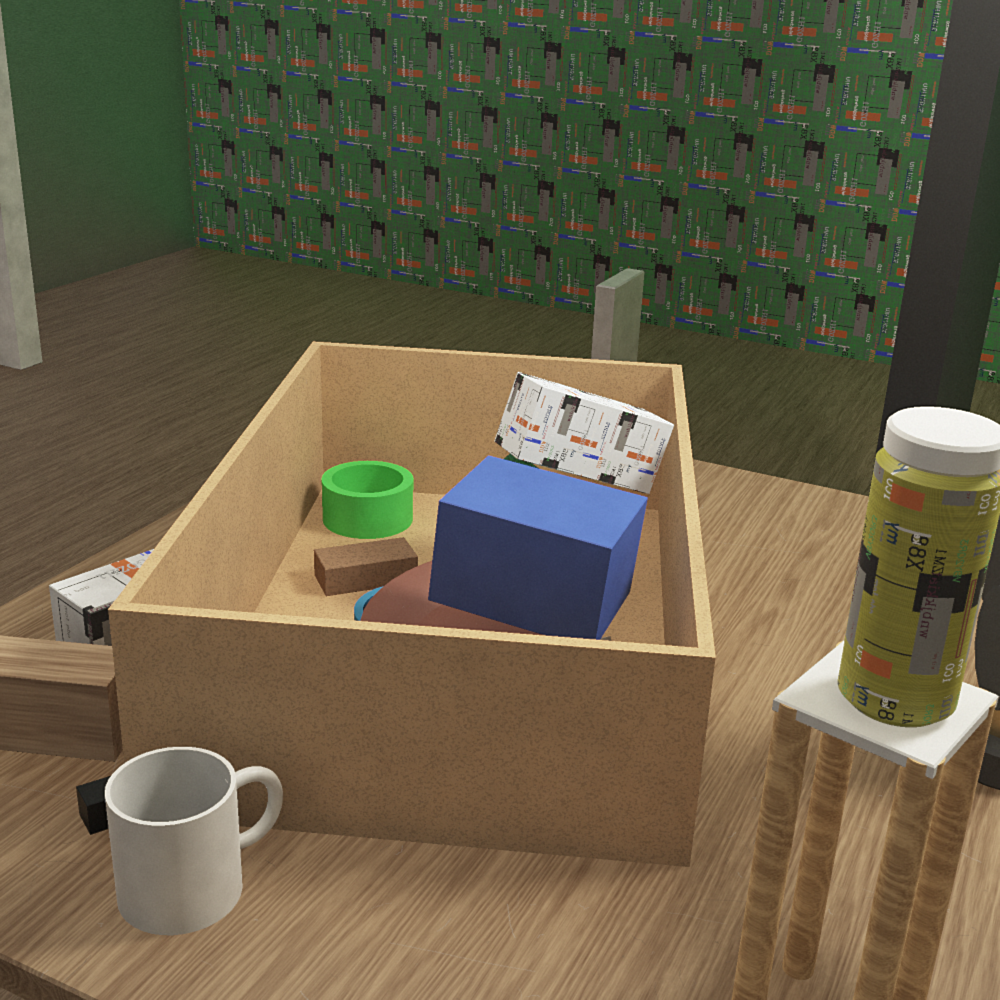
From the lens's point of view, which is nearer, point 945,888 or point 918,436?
point 918,436

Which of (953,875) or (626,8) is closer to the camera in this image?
(953,875)

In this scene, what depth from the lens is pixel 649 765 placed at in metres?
0.854

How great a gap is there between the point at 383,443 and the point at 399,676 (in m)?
0.606

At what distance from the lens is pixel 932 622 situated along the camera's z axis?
1.985 ft

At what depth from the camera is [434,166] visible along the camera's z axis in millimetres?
4660

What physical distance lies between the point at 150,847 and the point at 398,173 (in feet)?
13.814

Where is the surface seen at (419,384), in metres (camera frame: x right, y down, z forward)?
(-0.088, -0.126, 1.386)

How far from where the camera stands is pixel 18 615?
1.166 m

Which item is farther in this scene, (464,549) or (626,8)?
(626,8)

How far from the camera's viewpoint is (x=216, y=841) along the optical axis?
0.799 meters

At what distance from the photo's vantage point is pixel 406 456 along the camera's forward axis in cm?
142.3

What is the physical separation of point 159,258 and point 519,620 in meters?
4.477

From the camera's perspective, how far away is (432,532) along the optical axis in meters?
1.348

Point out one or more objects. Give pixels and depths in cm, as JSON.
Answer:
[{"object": "box", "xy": [583, 433], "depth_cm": 115.1}, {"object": "jar", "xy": [921, 565], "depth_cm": 59.5}]

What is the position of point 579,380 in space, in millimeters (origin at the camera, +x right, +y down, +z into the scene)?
(85, -128, 1367)

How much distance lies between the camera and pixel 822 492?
58.64 inches

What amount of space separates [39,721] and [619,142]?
12.137 ft
